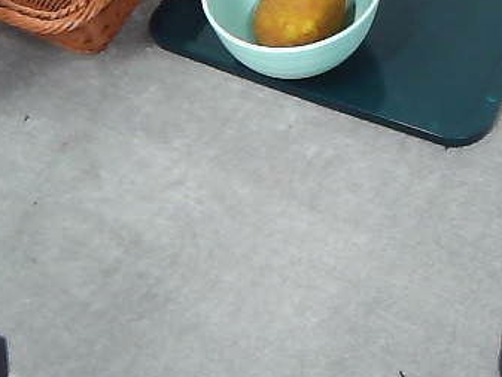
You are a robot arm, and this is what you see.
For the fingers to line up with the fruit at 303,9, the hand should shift 0.033 metres right.
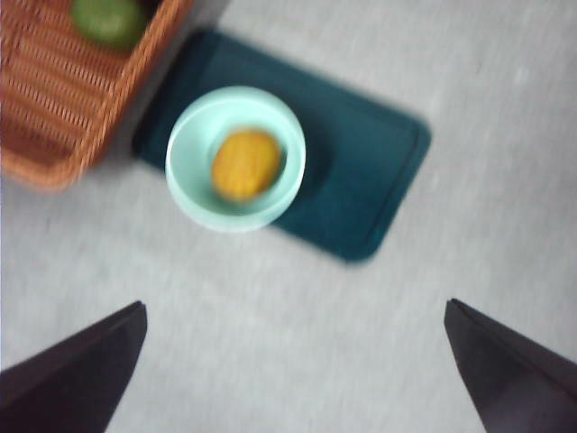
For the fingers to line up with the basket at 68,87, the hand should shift 0.230 metres left.
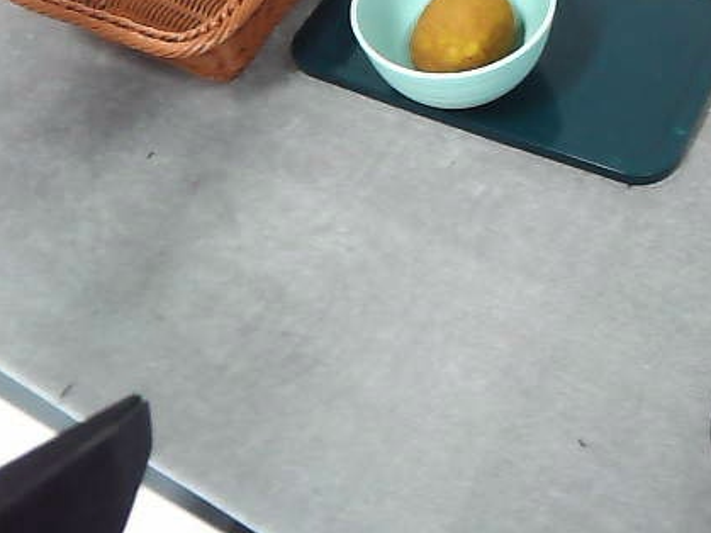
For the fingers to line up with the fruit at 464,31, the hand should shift 0.019 metres right.
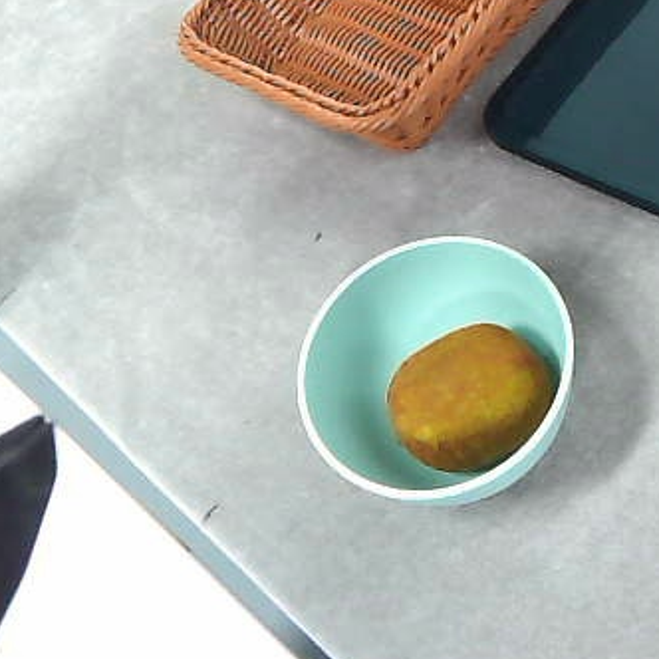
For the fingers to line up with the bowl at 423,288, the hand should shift 0.018 metres right.
